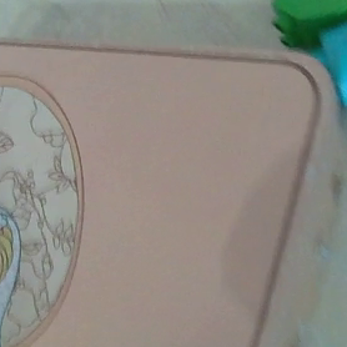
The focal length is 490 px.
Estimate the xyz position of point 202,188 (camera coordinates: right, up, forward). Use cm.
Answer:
(0.9, -0.5, 15.0)

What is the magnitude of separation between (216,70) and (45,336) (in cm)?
10.4

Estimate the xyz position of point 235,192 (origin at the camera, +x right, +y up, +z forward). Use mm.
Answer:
(18, -6, 146)

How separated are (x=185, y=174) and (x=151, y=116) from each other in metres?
0.02

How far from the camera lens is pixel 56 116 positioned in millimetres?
178

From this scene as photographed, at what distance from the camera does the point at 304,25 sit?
21.2 centimetres

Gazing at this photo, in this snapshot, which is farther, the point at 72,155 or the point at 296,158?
the point at 72,155

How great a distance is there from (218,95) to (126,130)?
33mm

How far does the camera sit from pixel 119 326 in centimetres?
15.1

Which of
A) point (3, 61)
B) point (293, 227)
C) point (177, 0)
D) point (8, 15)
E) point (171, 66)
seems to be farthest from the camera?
point (8, 15)

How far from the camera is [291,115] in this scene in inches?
5.68

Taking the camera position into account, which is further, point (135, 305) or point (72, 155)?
point (72, 155)

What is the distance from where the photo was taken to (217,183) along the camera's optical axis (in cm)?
14.8

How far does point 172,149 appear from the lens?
0.16 m

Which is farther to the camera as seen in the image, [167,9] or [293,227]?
[167,9]

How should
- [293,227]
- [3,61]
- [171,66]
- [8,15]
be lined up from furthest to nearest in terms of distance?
[8,15]
[3,61]
[171,66]
[293,227]

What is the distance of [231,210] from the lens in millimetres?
145

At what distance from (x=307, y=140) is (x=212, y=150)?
0.089 ft

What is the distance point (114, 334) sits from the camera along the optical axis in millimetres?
151

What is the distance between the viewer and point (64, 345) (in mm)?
157

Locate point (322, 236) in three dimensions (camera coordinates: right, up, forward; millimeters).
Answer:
(57, -25, 197)

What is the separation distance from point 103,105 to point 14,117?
40 millimetres

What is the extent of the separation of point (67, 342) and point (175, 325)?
0.04m
